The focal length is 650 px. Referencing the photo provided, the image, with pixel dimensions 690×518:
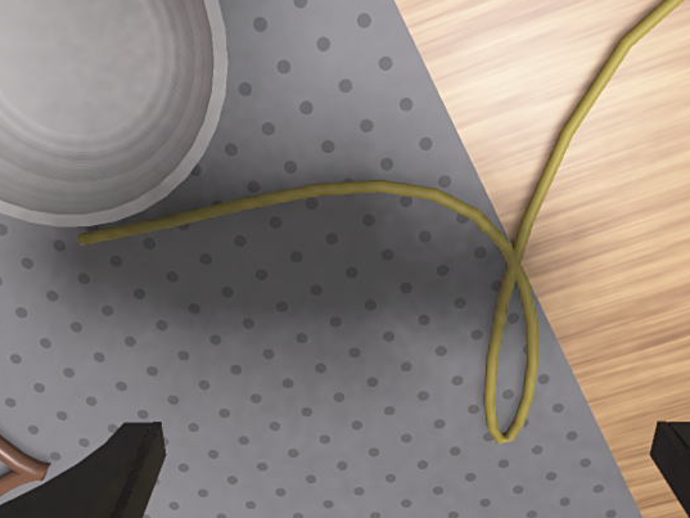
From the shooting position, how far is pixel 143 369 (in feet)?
0.620

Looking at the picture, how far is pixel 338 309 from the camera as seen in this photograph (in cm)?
18.1

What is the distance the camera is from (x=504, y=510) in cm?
20.4

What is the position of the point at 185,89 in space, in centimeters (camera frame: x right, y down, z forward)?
(-3.7, -4.0, 15.3)

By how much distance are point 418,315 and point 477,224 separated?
0.102 feet

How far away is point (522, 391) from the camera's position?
189 millimetres

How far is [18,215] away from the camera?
155mm

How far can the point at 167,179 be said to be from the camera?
0.150m

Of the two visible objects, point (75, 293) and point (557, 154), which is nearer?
point (557, 154)

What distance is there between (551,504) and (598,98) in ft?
0.406

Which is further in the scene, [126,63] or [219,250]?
[219,250]

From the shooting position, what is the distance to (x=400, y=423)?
0.635 feet

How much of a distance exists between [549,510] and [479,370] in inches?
2.21

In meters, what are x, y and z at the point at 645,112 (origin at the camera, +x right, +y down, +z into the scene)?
(0.074, -0.036, 0.160)

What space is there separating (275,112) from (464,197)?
0.173 feet

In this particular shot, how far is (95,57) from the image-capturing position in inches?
6.06

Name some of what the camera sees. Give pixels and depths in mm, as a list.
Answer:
- bowl (73, 80): 156 mm
